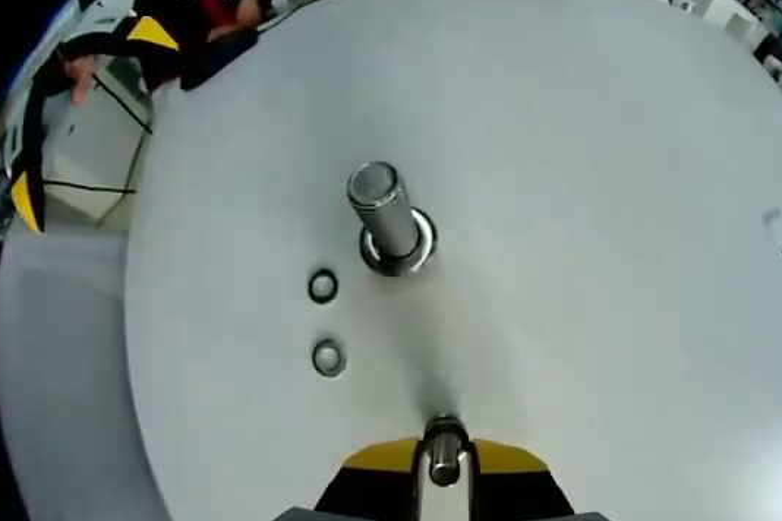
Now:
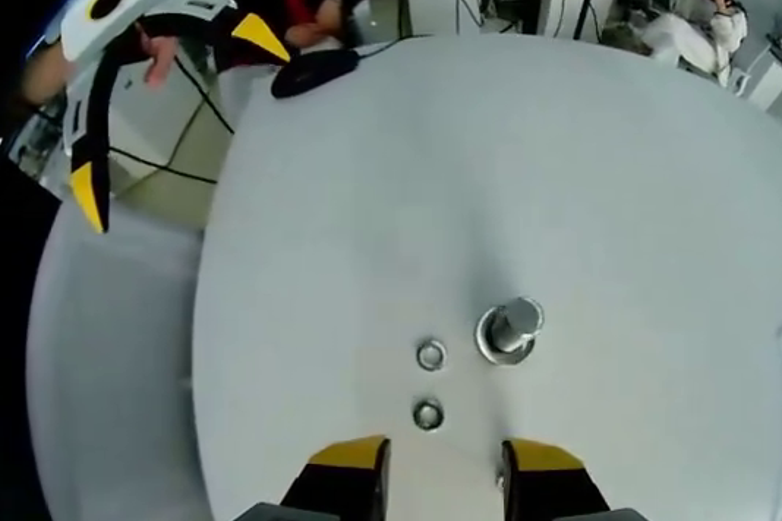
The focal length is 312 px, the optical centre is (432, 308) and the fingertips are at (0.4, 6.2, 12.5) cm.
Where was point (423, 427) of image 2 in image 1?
[323, 373]
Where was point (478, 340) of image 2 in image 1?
[367, 253]
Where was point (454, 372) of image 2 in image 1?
[350, 298]
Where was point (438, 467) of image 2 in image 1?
[350, 421]
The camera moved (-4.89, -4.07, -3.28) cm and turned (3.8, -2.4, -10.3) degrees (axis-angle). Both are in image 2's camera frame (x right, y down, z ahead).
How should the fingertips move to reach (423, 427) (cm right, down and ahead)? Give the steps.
In image 1: (323, 373)
Lens distortion: small
With the camera's turn undone = (323, 373) rotated by (-3.8, 2.4, 10.3) degrees = (324, 374)
Disparity in x = 324 - 423 = -99 px
Pixels from centre = 324 - 432 = -108 px
Depth = (focal length * move right - pixels from centre * move ahead) / disparity = (312 * (-4.89) - (-108) * (-3.28)) / (-99) = (-1525.68 - 354.24) / (-99) = -1879.92 / (-99) = 19.0 cm
Right of the camera: about -0.6 cm
Down from the camera: about 7.7 cm
From the fingertips = (right, down, depth) - fingertips = (-0.6, 7.7, 19.0) - (0.4, 6.2, 12.5) = (-1.0, 1.5, 6.5) cm
Is that point where the fingertips would close? no
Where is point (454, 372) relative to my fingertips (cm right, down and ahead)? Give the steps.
In image 1: (350, 298)
Lens distortion: small
With the camera's turn undone = (350, 298) rotated by (-3.8, 2.4, 10.3) degrees = (365, 305)
Disparity in x = 365 - 454 = -89 px
Pixels from centre = 365 - 432 = -67 px
Depth = (focal length * move right - pixels from centre * move ahead) / disparity = (312 * (-4.89) - (-67) * (-3.28)) / (-89) = (-1525.68 - 219.76) / (-89) = -1745.44 / (-89) = 19.6 cm
Right of the camera = (x - centre x) * depth / focal length = (454 - 432) * 19.6 / 312 = 1.4 cm
Down from the camera = (y - centre y) * depth / focal length = (372 - 308) * 19.6 / 312 = 4.0 cm
From the fingertips = (right, down, depth) - fingertips = (1.4, 4.0, 19.6) - (0.4, 6.2, 12.5) = (1.0, -2.2, 7.1) cm
Is that point where the fingertips would close? no
